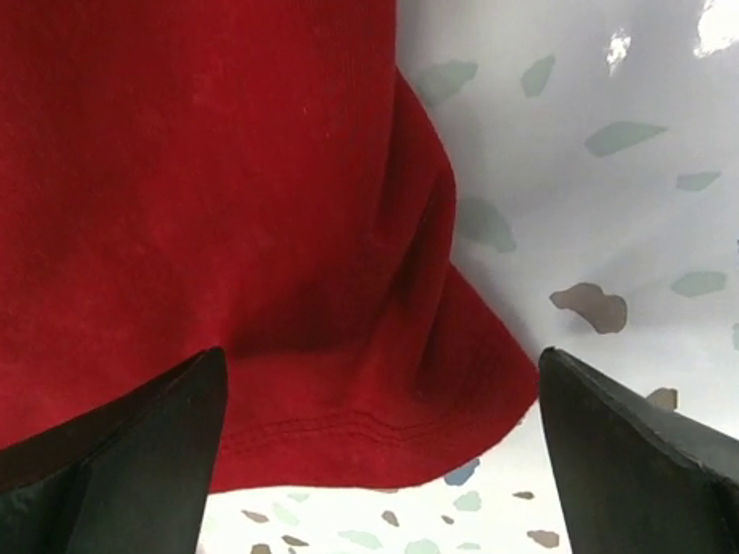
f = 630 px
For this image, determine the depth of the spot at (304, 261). 137 millimeters, roughly.
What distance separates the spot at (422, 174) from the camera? Estimated at 123 millimeters.
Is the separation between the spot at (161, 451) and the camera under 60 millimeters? No
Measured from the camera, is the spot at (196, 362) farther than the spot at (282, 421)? No
